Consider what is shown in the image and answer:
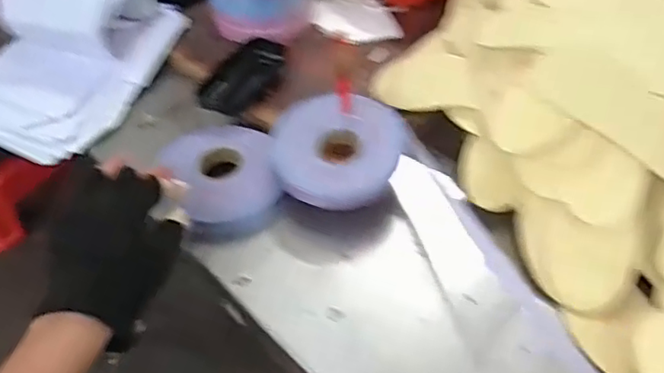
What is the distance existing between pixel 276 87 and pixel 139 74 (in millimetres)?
160

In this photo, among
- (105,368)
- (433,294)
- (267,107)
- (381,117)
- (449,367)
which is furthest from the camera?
(105,368)

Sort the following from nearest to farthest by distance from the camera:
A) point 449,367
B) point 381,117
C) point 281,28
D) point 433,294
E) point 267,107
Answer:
point 449,367
point 433,294
point 381,117
point 267,107
point 281,28

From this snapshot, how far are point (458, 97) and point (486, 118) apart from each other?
3.9 centimetres

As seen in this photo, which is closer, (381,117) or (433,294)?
(433,294)

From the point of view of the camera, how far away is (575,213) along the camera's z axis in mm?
459

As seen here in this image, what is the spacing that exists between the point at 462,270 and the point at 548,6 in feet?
0.792

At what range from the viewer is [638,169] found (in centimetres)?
44.0

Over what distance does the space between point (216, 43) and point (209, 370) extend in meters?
0.698

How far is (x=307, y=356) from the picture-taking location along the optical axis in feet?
1.410

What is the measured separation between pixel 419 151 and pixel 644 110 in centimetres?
17.7

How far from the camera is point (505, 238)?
0.497 m

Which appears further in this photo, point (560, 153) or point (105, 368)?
point (105, 368)

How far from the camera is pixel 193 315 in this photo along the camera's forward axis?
1.182 m

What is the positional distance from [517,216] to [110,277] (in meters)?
0.315

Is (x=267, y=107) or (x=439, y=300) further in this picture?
(x=267, y=107)

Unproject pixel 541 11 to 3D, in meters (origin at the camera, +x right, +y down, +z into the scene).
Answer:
(0.181, -0.152, 0.519)

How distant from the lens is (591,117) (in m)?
0.458

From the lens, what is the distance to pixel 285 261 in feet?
1.598

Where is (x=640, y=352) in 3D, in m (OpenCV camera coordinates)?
(0.206, 0.111, 0.401)

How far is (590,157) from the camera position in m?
0.457

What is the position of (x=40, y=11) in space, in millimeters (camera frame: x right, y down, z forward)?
(-336, -202, 690)

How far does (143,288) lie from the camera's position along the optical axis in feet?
1.378
